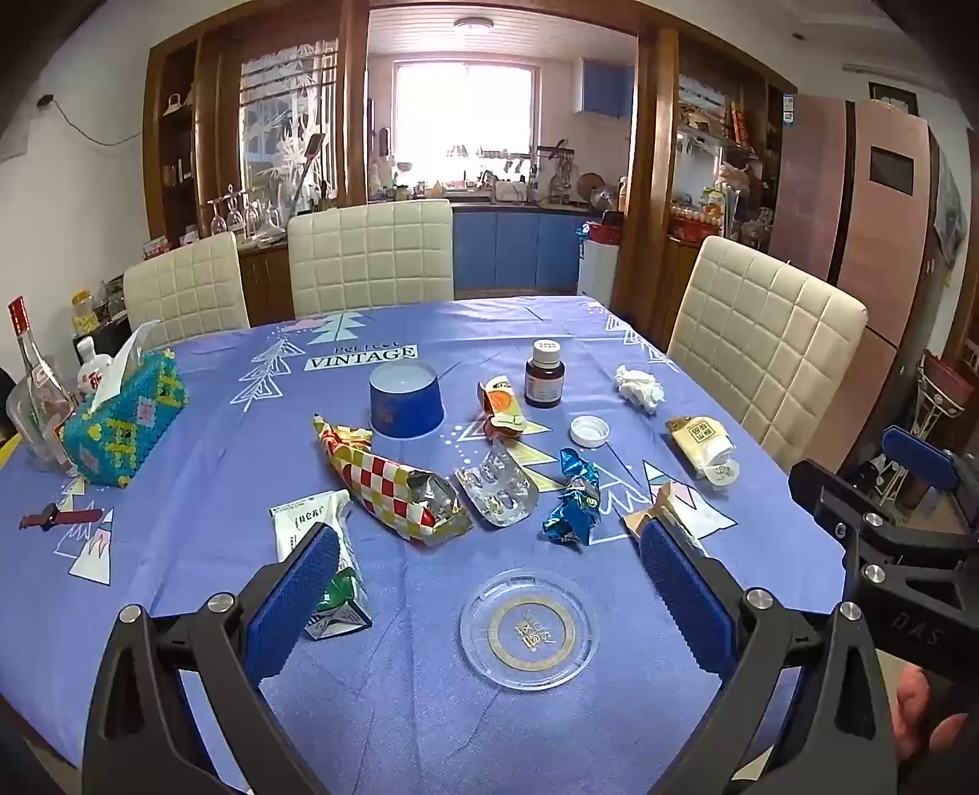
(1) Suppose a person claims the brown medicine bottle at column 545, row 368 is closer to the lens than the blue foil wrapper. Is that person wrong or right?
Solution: Wrong.
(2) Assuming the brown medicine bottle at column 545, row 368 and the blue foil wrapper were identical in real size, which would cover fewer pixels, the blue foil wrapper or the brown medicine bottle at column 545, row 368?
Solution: The brown medicine bottle.
